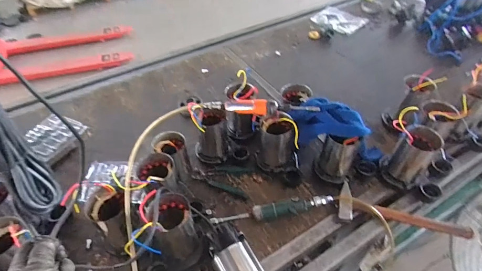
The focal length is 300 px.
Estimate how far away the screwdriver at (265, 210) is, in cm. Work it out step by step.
Edges: (211, 222), (335, 199)
Physical size across the view: about 33.9 cm
Size in the image = sqrt((335 - 211)^2 + (222 - 199)^2) = 126 px
Depth = focal length * physical size / size in the image = 300 * 33.9 / 126 = 80.7 cm
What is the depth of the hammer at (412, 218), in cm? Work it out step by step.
Edges: (351, 205), (473, 236)
Physical size across the view: about 34.1 cm
Size in the image = sqrt((473 - 351)^2 + (236 - 205)^2) = 126 px
Depth = focal length * physical size / size in the image = 300 * 34.1 / 126 = 81.2 cm
